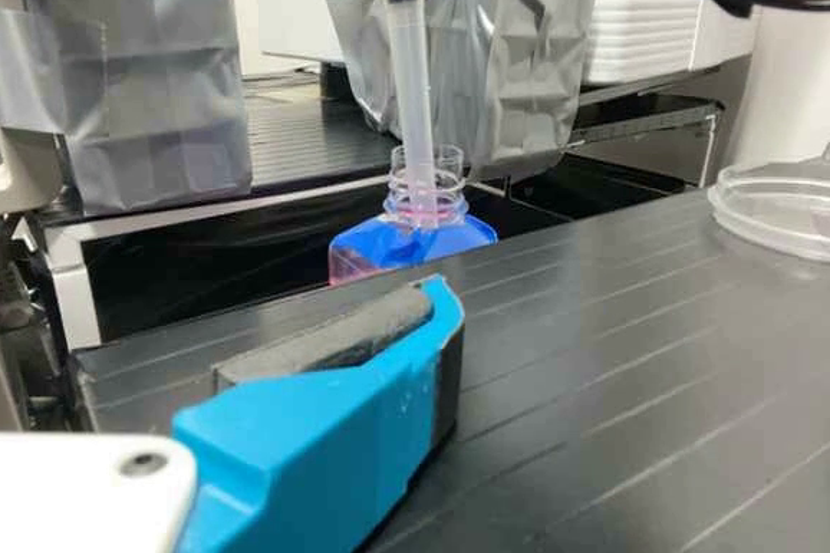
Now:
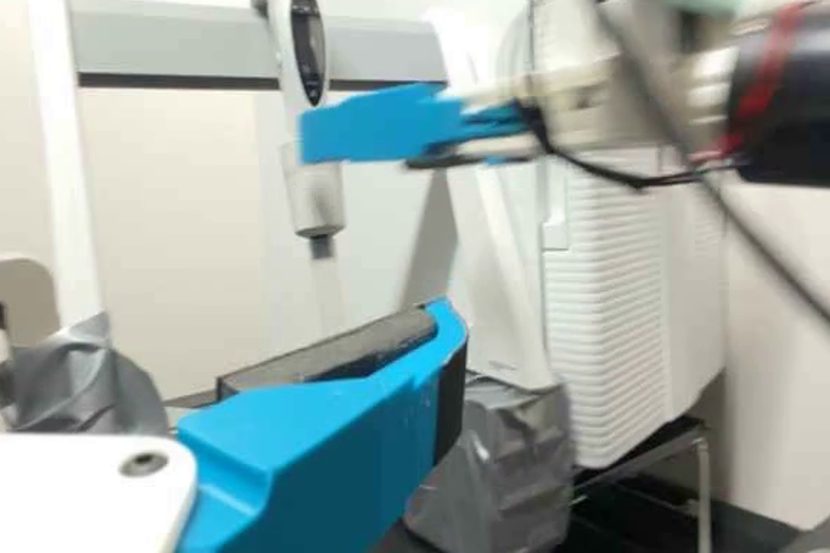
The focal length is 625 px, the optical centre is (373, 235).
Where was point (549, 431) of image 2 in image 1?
[565, 26]
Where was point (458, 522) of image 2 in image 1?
[452, 115]
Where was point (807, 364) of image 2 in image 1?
out of view
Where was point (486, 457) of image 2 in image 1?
[491, 31]
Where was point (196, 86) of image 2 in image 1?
out of view
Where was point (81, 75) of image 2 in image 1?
out of view
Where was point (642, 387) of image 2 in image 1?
[673, 13]
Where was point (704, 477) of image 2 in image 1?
[705, 161]
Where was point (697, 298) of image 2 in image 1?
out of view
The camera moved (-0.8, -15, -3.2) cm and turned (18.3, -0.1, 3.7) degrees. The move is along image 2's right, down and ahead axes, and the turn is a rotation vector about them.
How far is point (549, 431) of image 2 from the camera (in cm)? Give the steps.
Match in image 1: (565, 26)
Lens distortion: small
With the camera's turn undone = (565, 26) rotated by (-18.3, 0.1, -3.7) degrees = (549, 222)
Disparity in y = 222 - 431 = -209 px
Pixels from centre = 222 - 235 = -13 px
Depth = (focal length * move down - pixels from centre * move ahead) / disparity = (625 * (-15) - (-13) * (-3.2)) / (-209) = (-9375 - 41.6) / (-209) = -9416.6 / (-209) = 45.1 cm
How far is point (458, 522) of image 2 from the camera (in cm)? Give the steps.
Match in image 1: (452, 115)
Lens distortion: small
With the camera's turn undone = (452, 115) rotated by (-18.3, 0.1, -3.7) degrees = (451, 312)
Disparity in y = 312 - 522 = -210 px
Pixels from centre = 312 - 235 = 77 px
Depth = (focal length * move down - pixels from centre * move ahead) / disparity = (625 * (-15) - 77 * (-3.2)) / (-210) = (-9375 - (-246.4)) / (-210) = -9128.6 / (-210) = 43.5 cm
